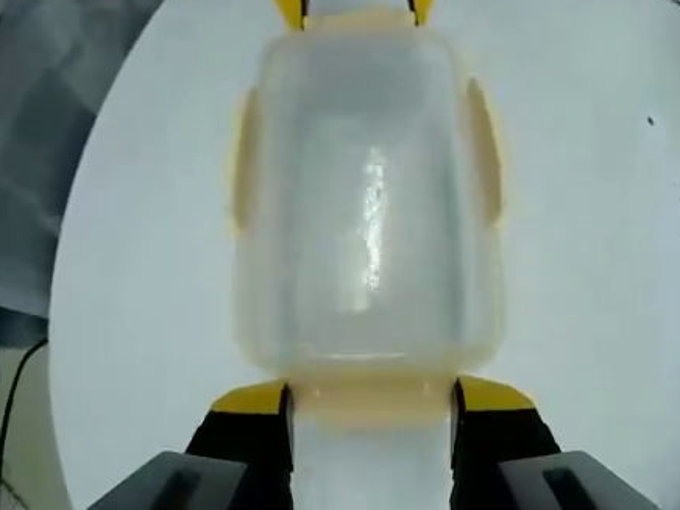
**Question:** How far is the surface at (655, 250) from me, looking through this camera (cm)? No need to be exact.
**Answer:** 18 cm

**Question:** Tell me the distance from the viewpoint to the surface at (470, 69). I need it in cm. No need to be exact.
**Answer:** 23 cm

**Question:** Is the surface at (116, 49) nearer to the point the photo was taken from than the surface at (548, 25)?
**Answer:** No

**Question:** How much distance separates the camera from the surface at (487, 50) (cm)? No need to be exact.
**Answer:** 24 cm

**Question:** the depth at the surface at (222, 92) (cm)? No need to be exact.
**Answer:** 24 cm

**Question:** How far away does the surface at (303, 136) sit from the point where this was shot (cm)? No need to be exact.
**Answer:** 22 cm

